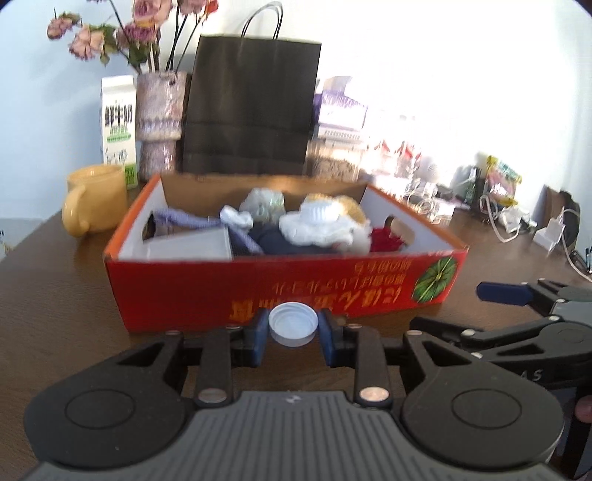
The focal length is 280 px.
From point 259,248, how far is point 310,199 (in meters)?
0.14

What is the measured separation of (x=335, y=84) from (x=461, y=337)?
22.21 inches

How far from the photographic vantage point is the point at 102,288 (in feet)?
0.74

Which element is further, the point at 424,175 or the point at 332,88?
the point at 424,175

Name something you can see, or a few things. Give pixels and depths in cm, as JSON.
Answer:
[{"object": "white hat", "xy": [322, 222], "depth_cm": 27.2}, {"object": "cardboard box", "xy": [281, 289], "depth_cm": 19.9}]

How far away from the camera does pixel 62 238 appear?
288 millimetres

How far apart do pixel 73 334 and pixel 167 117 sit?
0.46 m

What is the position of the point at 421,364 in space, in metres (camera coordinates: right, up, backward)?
(0.038, -0.035, -0.070)

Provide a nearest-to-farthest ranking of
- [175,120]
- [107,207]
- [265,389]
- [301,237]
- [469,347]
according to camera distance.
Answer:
[469,347] < [265,389] < [301,237] < [107,207] < [175,120]

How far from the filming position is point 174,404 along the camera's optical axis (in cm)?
5.2

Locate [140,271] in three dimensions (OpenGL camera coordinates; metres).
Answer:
(-0.100, -0.016, -0.160)

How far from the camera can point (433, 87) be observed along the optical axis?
60.4 cm

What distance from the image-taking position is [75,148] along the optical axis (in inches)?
21.72

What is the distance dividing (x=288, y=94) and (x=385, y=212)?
309 millimetres

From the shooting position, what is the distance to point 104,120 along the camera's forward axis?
0.39 metres

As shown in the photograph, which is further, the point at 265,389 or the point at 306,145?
the point at 306,145

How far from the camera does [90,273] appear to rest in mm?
241

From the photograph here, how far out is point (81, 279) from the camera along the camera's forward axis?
9.04 inches
